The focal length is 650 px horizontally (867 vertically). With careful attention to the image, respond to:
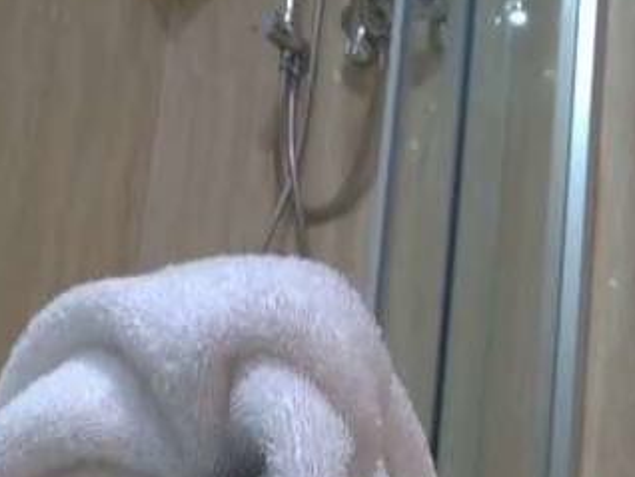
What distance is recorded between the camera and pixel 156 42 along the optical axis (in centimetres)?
140.7

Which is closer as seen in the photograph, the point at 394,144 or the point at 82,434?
the point at 82,434

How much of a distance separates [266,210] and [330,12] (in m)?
0.302

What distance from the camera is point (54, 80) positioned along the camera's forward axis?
1197 mm

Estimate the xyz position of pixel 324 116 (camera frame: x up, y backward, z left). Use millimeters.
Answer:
(166, -1210, -8)

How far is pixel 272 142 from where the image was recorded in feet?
4.120

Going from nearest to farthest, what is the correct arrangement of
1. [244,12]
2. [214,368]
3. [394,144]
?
[214,368]
[394,144]
[244,12]

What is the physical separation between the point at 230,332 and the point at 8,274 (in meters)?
1.032

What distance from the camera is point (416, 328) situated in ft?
3.388

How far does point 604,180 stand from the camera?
0.885m

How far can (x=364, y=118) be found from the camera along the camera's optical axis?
117.0cm

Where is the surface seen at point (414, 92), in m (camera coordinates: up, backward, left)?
(0.182, -1.133, -0.158)

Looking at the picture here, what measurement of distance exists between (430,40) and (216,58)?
18.60 inches

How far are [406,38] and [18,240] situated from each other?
0.735 meters

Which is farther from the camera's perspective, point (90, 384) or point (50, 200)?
point (50, 200)

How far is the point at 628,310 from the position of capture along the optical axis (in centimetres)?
85.5

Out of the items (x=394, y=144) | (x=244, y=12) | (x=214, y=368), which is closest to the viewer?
(x=214, y=368)

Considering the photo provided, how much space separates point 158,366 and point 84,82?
1.144 m

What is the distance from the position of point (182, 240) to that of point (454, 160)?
54.6 centimetres

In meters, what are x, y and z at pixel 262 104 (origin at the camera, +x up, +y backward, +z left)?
(0.196, -1.286, 0.112)

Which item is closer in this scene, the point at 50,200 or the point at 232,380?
the point at 232,380

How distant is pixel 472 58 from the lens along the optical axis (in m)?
1.087

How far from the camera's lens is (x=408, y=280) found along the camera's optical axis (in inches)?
42.20
